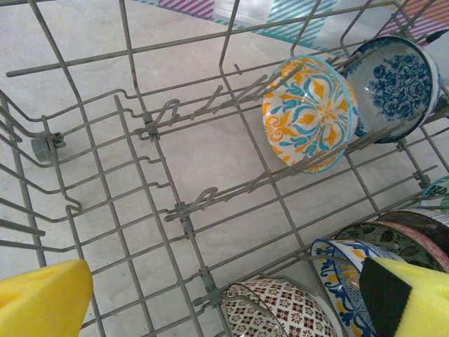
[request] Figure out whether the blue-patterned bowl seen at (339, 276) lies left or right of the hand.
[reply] Right, I think.
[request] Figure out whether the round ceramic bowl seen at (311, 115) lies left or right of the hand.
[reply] Right, I think.
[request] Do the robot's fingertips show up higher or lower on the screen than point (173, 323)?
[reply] In the 2D image, the robot's fingertips appear higher than point (173, 323).
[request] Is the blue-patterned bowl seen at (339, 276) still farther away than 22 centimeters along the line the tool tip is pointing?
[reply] Nope
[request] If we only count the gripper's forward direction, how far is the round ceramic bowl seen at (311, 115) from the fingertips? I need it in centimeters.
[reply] 24.1 centimeters ahead.
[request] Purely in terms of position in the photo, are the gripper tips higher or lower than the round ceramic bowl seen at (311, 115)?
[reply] The gripper tips are lower in the photo.
